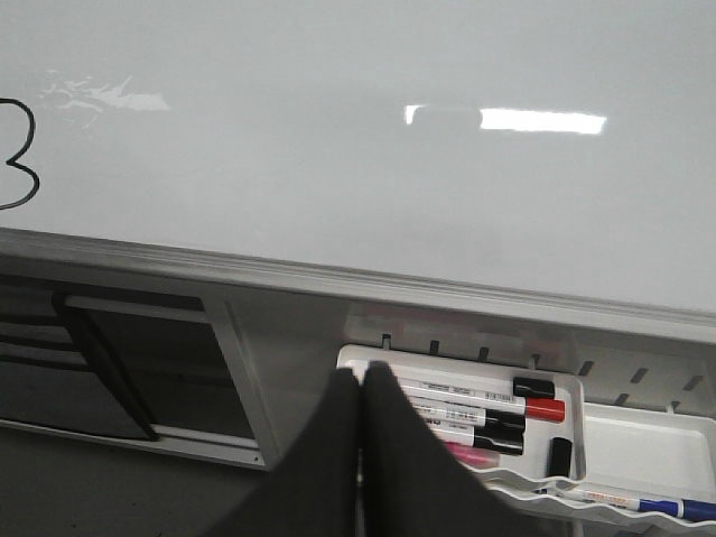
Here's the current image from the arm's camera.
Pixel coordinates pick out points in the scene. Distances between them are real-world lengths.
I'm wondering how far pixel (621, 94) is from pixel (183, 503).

approximately 1.06 m

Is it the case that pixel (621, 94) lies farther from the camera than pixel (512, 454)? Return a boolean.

false

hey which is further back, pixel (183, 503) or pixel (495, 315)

pixel (183, 503)

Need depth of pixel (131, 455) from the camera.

approximately 1.13 m

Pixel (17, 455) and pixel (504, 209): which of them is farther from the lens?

pixel (17, 455)

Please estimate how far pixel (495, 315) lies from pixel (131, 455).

approximately 1.03 m

